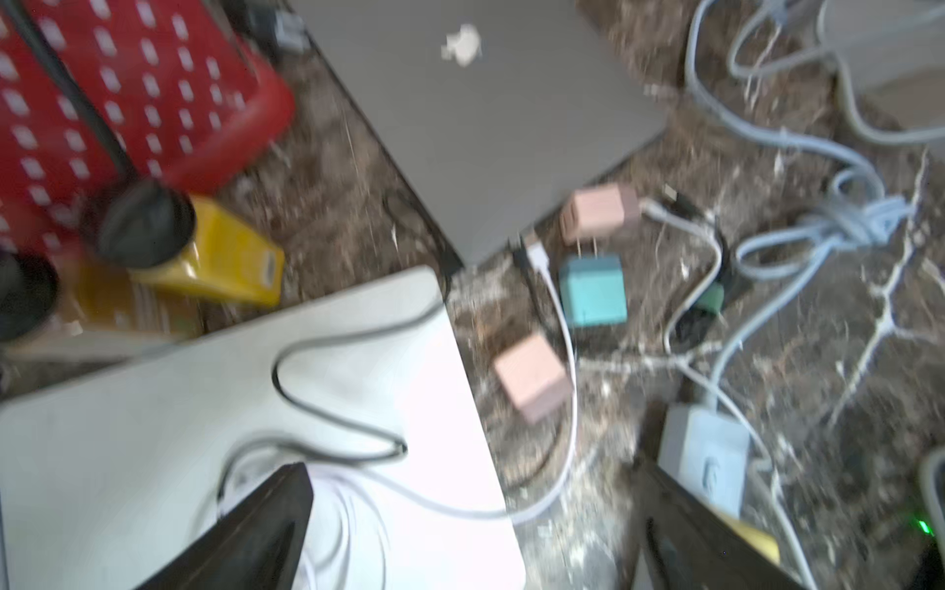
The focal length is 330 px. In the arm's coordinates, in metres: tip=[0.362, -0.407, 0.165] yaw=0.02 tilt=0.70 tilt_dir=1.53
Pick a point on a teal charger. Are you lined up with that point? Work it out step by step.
Teal charger: pixel (588, 277)
Spot straight below the gripper: (458, 420)
Gap right in the picture: about 0.094 m
Gap up in the picture: about 0.092 m
Picture right, in the arm's axes = (cos(yaw), sin(yaw)) = (cos(0.02), sin(0.02)) = (1.000, 0.020)
Picture up, in the arm's axes = (-sin(yaw), cos(yaw)) = (-0.020, 1.000)
Move = gap right * picture right + gap up * picture up = 0.094 * (1.000, 0.020) + 0.092 * (-0.020, 1.000) = (0.092, 0.094) m
New position = tip + move = (0.362, -0.407) + (0.092, 0.094) = (0.454, -0.313) m
Length of the move = sqrt(0.092^2 + 0.094^2) = 0.132 m
Lined up (within 0.02 m)? 0.132 >= 0.02, so no
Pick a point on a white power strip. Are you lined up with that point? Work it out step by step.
White power strip: pixel (707, 443)
Spot straight below the gripper: (458, 420)
Gap right in the picture: about 0.167 m
Gap up in the picture: about -0.014 m
Picture right, in the arm's axes = (cos(yaw), sin(yaw)) = (cos(0.02), sin(0.02)) = (1.000, 0.020)
Picture up, in the arm's axes = (-sin(yaw), cos(yaw)) = (-0.020, 1.000)
Move = gap right * picture right + gap up * picture up = 0.167 * (1.000, 0.020) + (-0.014) * (-0.020, 1.000) = (0.167, -0.011) m
New position = tip + move = (0.362, -0.407) + (0.167, -0.011) = (0.529, -0.418) m
Length of the move = sqrt(0.167^2 + (-0.011)^2) = 0.167 m
Lined up (within 0.02 m)? 0.167 >= 0.02, so no
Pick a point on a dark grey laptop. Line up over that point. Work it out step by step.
Dark grey laptop: pixel (496, 133)
Spot straight below the gripper: (458, 420)
Gap right in the picture: about 0.031 m
Gap up in the picture: about 0.208 m
Picture right, in the arm's axes = (cos(yaw), sin(yaw)) = (cos(0.02), sin(0.02)) = (1.000, 0.020)
Picture up, in the arm's axes = (-sin(yaw), cos(yaw)) = (-0.020, 1.000)
Move = gap right * picture right + gap up * picture up = 0.031 * (1.000, 0.020) + 0.208 * (-0.020, 1.000) = (0.027, 0.209) m
New position = tip + move = (0.362, -0.407) + (0.027, 0.209) = (0.389, -0.198) m
Length of the move = sqrt(0.027^2 + 0.209^2) = 0.211 m
Lined up before the move (within 0.02 m)? 0.211 >= 0.02, so no
